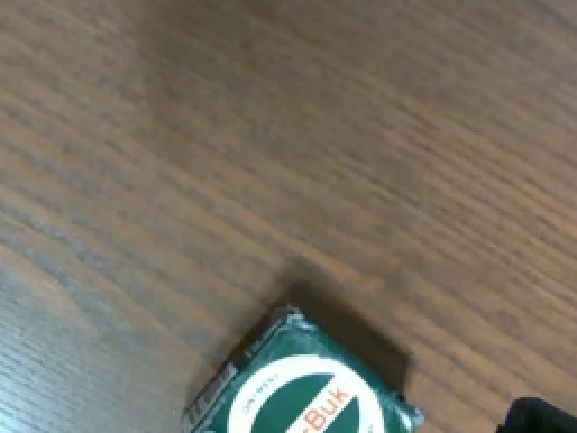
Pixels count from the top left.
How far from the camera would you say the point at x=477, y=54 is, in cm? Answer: 31.3
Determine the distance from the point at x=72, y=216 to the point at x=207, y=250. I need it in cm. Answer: 5.5
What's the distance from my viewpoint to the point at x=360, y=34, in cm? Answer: 30.3
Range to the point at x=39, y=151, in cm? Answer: 27.5
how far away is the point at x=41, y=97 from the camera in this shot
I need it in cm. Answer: 27.5
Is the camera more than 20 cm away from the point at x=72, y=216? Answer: Yes.
